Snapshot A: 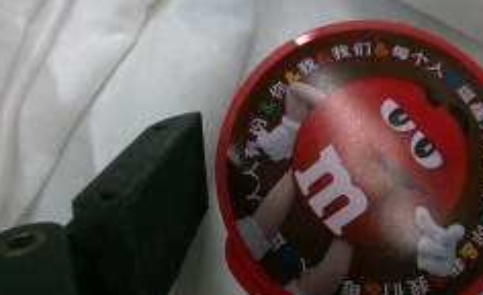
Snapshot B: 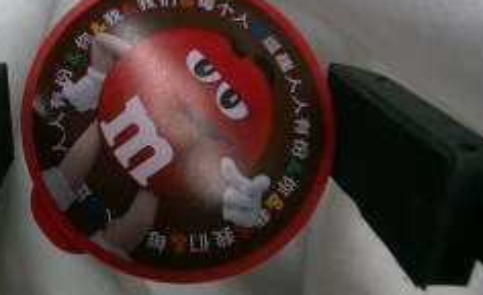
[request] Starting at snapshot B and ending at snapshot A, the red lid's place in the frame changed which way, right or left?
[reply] Right
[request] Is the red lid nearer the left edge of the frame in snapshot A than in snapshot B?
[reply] No
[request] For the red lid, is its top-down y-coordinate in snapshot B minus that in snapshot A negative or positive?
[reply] Negative
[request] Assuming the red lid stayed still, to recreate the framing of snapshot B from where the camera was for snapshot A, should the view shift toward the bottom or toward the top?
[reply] Toward the bottom
